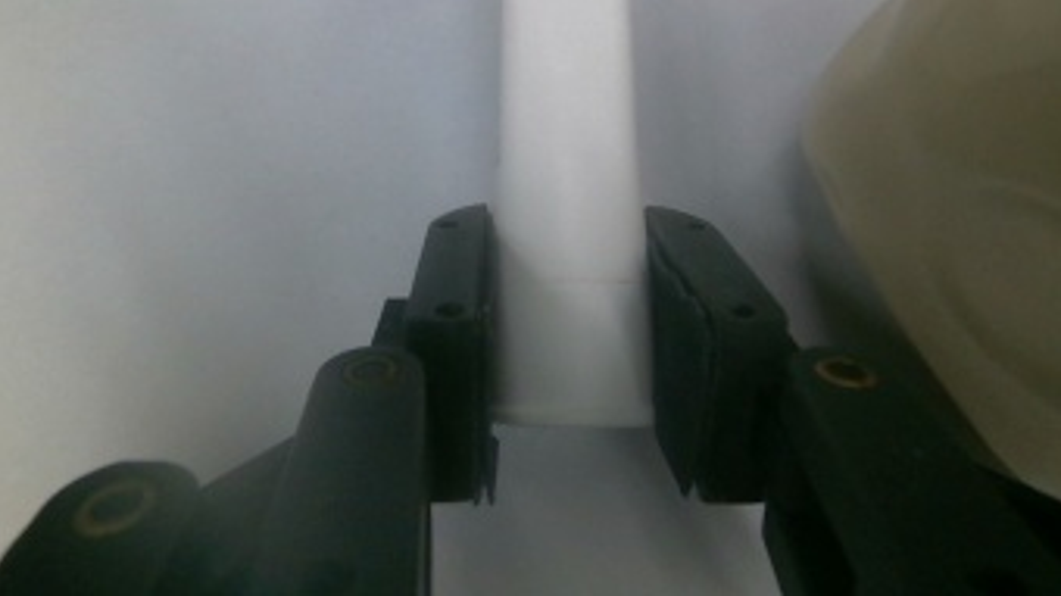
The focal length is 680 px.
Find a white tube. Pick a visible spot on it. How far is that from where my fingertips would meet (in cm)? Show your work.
Where the fingertips would meet: pixel (558, 260), depth ≈ 11.2 cm
White tube: pixel (572, 363), depth ≈ 8.1 cm
Ahead = object depth - fingertip depth = 8.1 - 11.2 = -3.1 cm
Right of the fingertips ≈ -0.1 cm
Down from the fingertips ≈ 1.1 cm
Straight-line distance = √(ahead² + right² + down²) = √((-3.1)² + (-0.1)² + 1.1²) = 3.3 cm
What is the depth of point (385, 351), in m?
0.070
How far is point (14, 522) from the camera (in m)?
0.117
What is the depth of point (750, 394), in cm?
7.0
